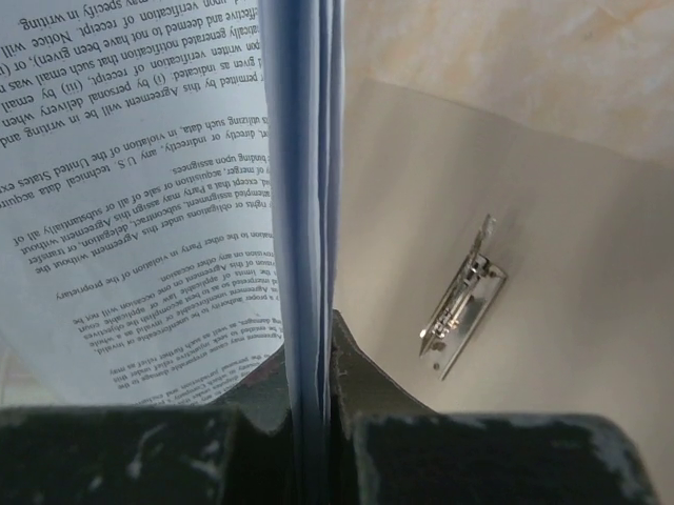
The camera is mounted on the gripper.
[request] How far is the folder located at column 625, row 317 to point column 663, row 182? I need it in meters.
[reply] 0.084 metres
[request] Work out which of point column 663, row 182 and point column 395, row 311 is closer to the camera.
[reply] Point column 663, row 182
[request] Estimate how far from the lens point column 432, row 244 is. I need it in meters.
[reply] 0.399 metres
